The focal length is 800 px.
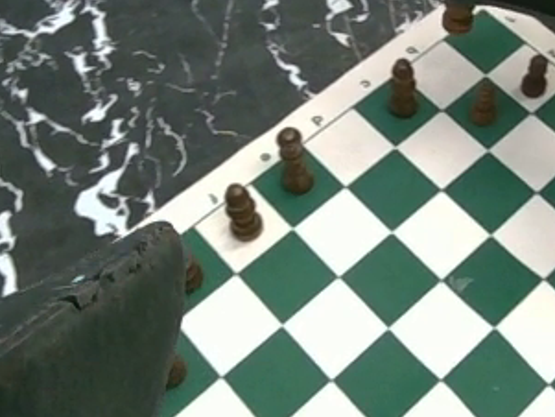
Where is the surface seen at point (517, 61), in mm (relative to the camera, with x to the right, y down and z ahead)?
(144, -88, 459)

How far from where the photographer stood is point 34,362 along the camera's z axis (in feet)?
0.325

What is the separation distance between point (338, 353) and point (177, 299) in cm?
24.9

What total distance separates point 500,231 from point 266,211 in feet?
0.408

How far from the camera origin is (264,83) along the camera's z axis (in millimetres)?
474

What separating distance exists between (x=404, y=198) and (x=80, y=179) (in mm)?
176

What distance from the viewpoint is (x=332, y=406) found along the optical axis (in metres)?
0.380

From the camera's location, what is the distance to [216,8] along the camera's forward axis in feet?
1.659

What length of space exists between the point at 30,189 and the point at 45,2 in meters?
0.135

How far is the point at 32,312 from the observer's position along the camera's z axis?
106mm

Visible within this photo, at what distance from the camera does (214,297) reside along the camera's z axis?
413 millimetres

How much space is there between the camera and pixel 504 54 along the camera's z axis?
1.519ft

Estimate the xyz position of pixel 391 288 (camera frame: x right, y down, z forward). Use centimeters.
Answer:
(5.9, 4.0, 40.3)

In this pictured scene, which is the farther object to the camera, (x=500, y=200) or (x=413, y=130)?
(x=413, y=130)

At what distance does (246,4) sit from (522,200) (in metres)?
0.214

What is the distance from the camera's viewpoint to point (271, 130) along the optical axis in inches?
17.96

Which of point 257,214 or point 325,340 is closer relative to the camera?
point 325,340

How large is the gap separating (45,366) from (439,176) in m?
0.350

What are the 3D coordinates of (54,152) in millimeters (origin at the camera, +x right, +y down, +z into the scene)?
(-120, -32, 467)

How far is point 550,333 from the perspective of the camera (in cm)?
38.0
